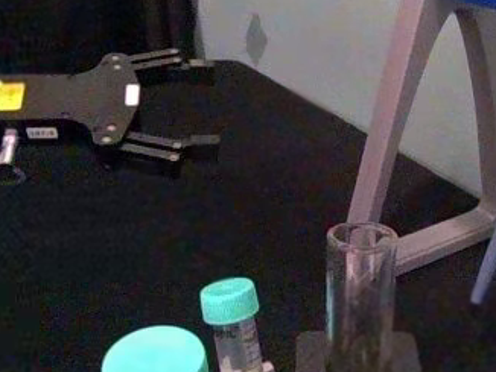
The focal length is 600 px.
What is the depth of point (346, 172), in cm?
59.6
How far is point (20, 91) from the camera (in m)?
0.38
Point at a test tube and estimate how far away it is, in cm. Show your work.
Pixel: (359, 274)
Endpoints: (328, 346), (391, 348)
Span in pixels = sqrt((391 - 328)^2 + (348 - 346)^2) = 63 px
Actual span ≈ 1.5 cm
Distance = focal length * actual span / span in pixels = 600 * 1.5 / 63 = 14.3 cm
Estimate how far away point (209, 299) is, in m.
0.23
